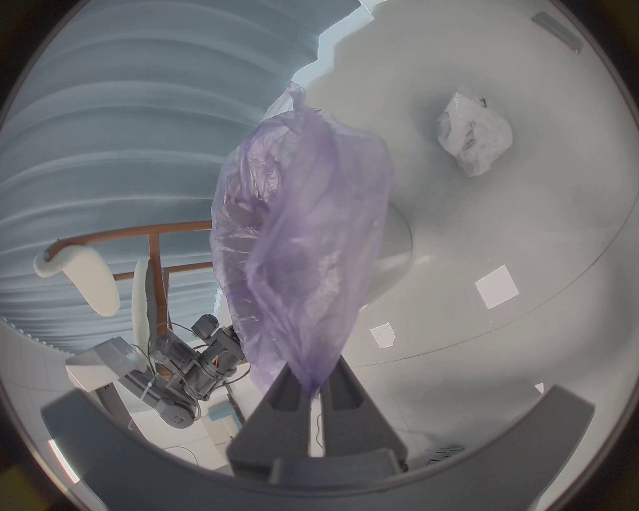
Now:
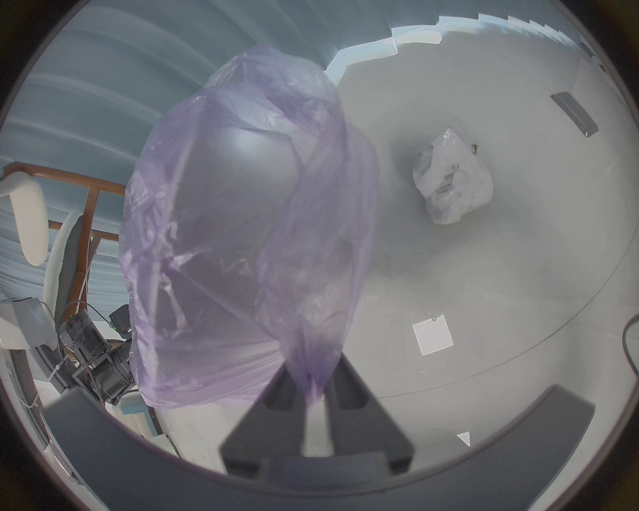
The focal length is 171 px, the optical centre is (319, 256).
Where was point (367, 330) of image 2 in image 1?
[432, 286]
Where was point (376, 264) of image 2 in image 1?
[427, 225]
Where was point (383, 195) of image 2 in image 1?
[416, 162]
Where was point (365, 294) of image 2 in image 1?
[423, 255]
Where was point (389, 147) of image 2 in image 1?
[408, 115]
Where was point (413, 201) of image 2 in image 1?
[445, 160]
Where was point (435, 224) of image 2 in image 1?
[470, 177]
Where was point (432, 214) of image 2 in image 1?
[464, 168]
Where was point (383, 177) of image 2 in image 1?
[412, 145]
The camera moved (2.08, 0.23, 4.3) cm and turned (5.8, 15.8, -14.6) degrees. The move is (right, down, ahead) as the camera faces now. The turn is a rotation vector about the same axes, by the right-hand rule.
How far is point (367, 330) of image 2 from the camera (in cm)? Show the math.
Same point in image 1: (432, 286)
Lens distortion: too large to triangulate
Depth ~ 23.2 cm
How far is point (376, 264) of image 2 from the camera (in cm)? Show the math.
Same point in image 1: (427, 225)
Lens distortion: too large to triangulate
Depth ~ 24.1 cm
